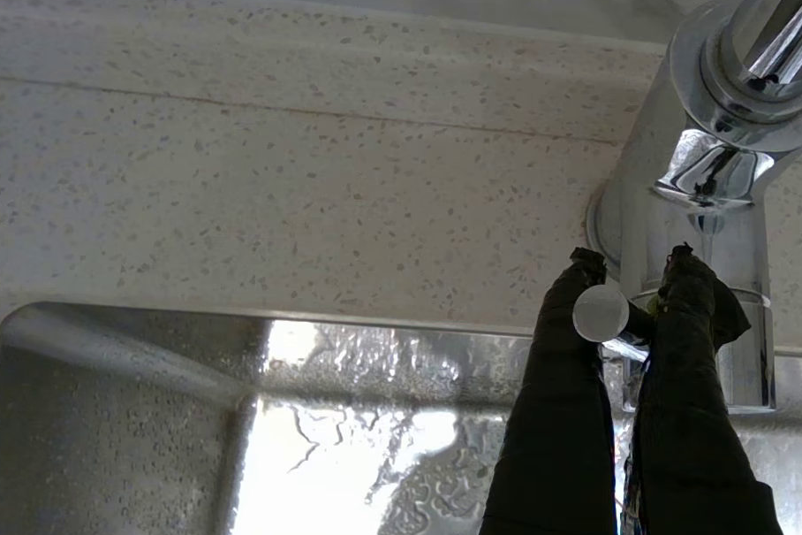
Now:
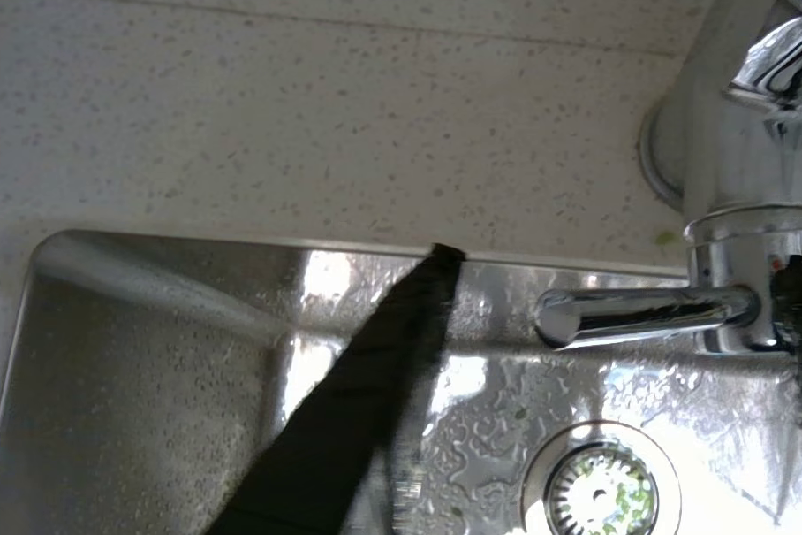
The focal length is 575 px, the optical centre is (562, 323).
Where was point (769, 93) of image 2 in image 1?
[689, 191]
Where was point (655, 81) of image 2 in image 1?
[599, 166]
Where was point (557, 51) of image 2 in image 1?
[510, 139]
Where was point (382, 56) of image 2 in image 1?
[349, 142]
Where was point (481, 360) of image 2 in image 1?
[444, 420]
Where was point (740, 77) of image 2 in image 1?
[663, 177]
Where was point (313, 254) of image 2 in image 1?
[279, 322]
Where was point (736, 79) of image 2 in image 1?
[660, 179]
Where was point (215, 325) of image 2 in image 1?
[178, 390]
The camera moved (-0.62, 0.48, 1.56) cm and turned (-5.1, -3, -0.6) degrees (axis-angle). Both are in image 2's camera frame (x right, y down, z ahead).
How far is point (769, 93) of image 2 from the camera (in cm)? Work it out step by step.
In image 1: (689, 191)
Lens distortion: small
Corrected for the turn = (689, 191) rotated by (5.1, 3, 0.6) degrees = (726, 135)
Parallax in x = 726 − 769 = -43 px
Pixels from centre = 726 − 562 = 164 px
Depth = (focal length × move right − pixels from centre × move ahead) ÷ parallax = (575 × (-0.62) − 164 × 1.56) ÷ (-43) = (-356.5 − 255.84) ÷ (-43) = -612.34 ÷ (-43) = 14.2 cm
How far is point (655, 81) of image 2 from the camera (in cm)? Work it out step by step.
In image 1: (599, 166)
Lens distortion: small
Corrected for the turn = (599, 166) rotated by (5.1, 3, 0.6) degrees = (633, 109)
Parallax in y = 109 − 81 = 28 px
Pixels from centre = 109 − 323 = -214 px
Depth = (focal length × move down − pixels from centre × move ahead) ÷ parallax = (575 × 0.48 − (-214) × 1.56) ÷ 28 = (276 − (-333.84)) ÷ 28 = 609.84 ÷ 28 = 21.8 cm
